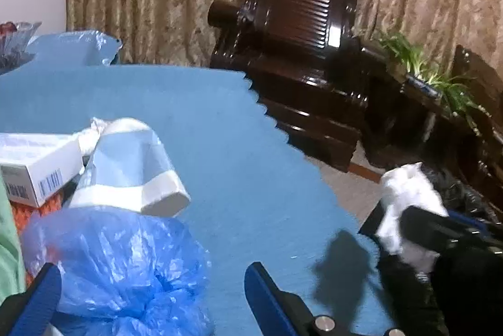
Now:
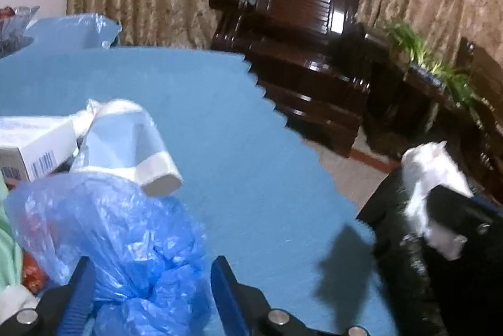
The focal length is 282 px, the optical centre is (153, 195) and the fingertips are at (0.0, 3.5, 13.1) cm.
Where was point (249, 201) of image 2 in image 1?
[254, 219]
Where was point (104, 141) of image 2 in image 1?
[111, 159]
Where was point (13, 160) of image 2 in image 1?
[20, 178]
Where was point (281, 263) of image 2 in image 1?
[286, 279]
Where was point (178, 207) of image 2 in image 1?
[182, 228]
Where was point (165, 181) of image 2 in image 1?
[173, 199]
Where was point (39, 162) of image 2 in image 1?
[46, 181]
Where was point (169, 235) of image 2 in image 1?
[172, 257]
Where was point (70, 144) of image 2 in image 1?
[76, 163]
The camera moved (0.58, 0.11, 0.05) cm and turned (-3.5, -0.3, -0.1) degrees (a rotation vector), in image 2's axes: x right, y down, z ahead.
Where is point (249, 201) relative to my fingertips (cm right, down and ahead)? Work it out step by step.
Same point in image 1: (254, 219)
Lens distortion: small
Corrected for the turn = (254, 219) rotated by (3.5, 0.3, 0.1) degrees = (255, 202)
Parallax in x = 255 − 249 = 6 px, too small to triangulate
Estimated depth ≈ 20.8 cm
Right of the camera ≈ 7.4 cm
Down from the camera ≈ 0.4 cm
Offset = (right, down, depth) − fingertips = (7.4, 0.4, 20.8) − (0.0, 3.5, 13.1) = (7.4, -3.1, 7.7) cm
If I closed now, would that point be between the fingertips? no
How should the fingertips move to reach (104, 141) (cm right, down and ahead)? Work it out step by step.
Same point in image 1: (111, 159)
Lens distortion: small
Corrected for the turn = (111, 159) rotated by (3.5, 0.3, 0.1) degrees = (112, 141)
Parallax in x = 112 − 104 = 8 px, too small to triangulate
Estimated depth ≈ 19.9 cm
Right of the camera = (x − centre x) × depth ÷ focal length = (104 − 153) × 19.9 ÷ 282 = -3.5 cm
Down from the camera = (y − centre y) × depth ÷ focal length = (141 − 195) × 19.9 ÷ 282 = -3.8 cm
Offset = (right, down, depth) − fingertips = (-3.5, -3.8, 19.9) − (0.0, 3.5, 13.1) = (-3.5, -7.3, 6.8) cm
If I closed now, would that point be between the fingertips? no
